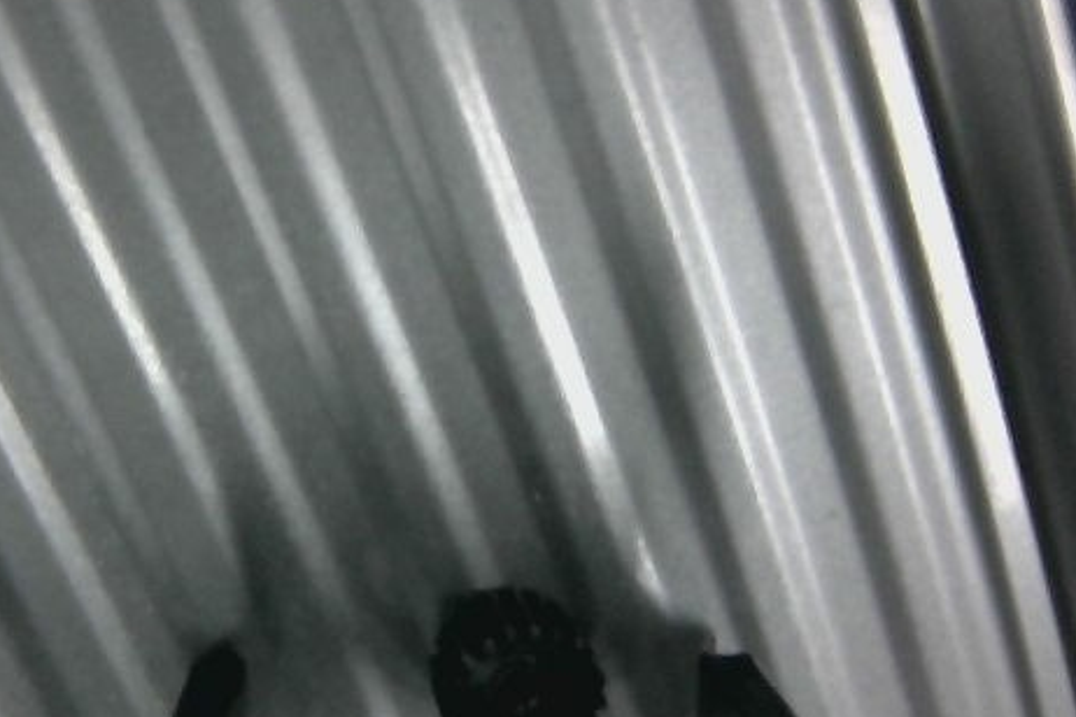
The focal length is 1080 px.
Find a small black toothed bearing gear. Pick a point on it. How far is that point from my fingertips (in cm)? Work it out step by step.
Where the fingertips would meet: pixel (471, 708), depth ≈ 16.0 cm
Small black toothed bearing gear: pixel (518, 680), depth ≈ 14.4 cm
Forward = object depth - fingertip depth = 14.4 - 16.0 = -1.6 cm
Right of the fingertips ≈ 0.5 cm
Down from the fingertips ≈ -0.9 cm
Straight-line distance = sqrt(forward^2 + right^2 + down^2) = sqrt((-1.6)^2 + 0.5^2 + (-0.9)^2) = 1.9 cm
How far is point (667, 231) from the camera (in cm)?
14.2
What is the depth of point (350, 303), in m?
0.142
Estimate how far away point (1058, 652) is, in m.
0.161
